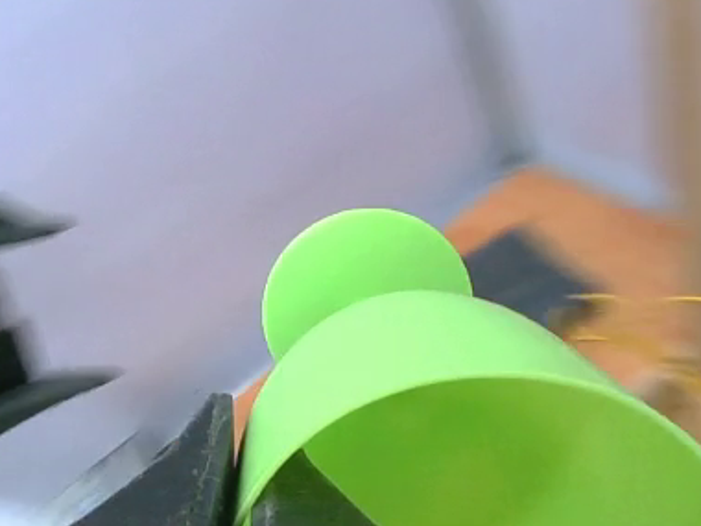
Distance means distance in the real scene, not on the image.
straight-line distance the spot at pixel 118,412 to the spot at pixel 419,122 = 59.8cm
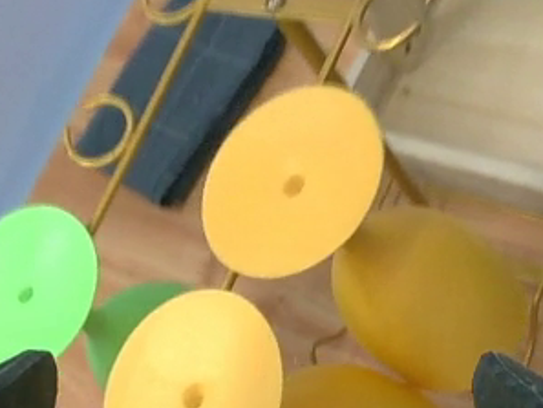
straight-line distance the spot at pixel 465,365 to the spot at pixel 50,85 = 78.4cm
